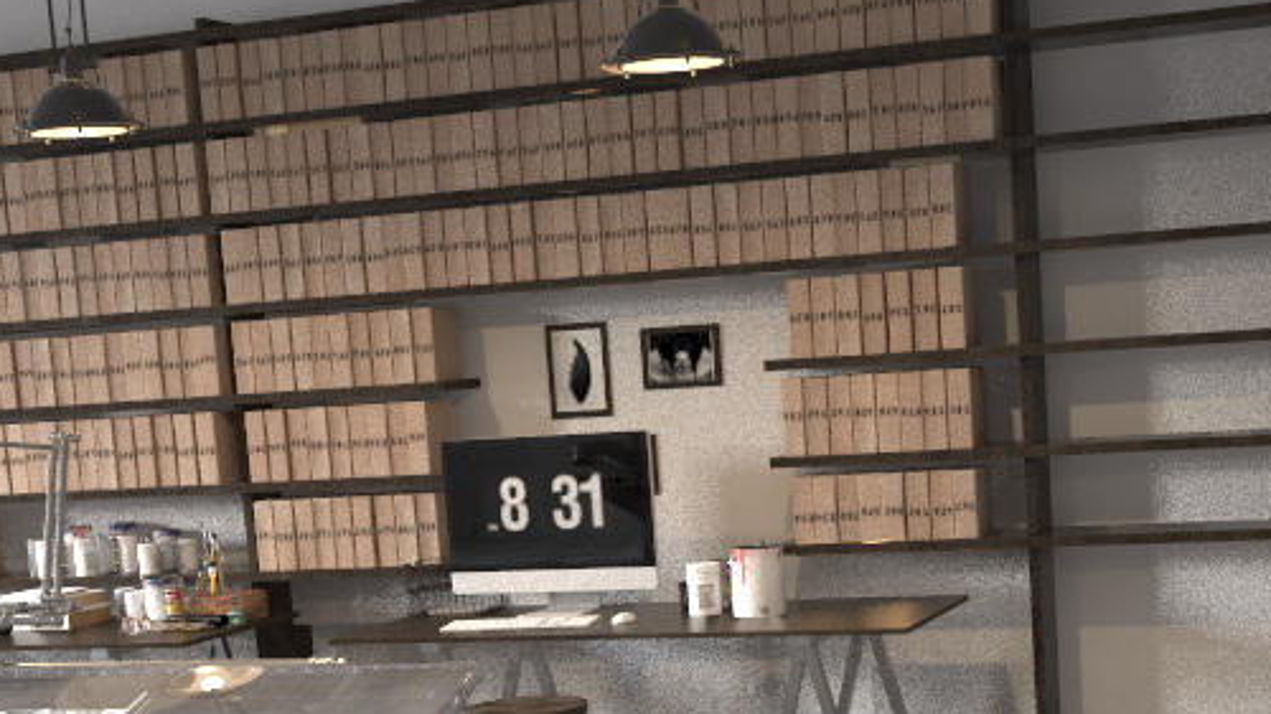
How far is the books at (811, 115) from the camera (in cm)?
626.7
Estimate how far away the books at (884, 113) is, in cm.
619.6
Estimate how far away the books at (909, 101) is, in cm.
617.4
